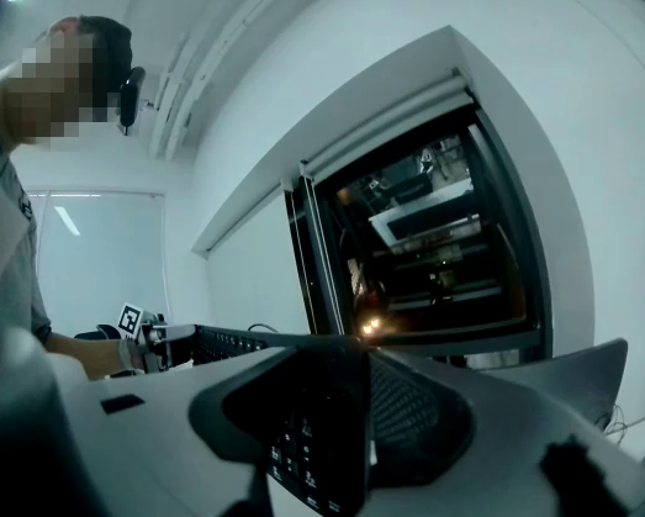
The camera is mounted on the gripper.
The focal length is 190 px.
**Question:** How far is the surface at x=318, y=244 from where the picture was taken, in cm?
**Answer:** 81.7 cm.

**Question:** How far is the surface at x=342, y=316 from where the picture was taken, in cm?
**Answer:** 72.5 cm.

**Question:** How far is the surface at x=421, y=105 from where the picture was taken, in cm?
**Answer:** 46.5 cm.

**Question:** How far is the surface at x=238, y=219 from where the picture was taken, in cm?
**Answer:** 118.7 cm.

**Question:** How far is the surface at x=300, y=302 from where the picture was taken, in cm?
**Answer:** 80.9 cm.

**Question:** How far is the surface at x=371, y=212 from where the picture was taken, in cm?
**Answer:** 103.7 cm.

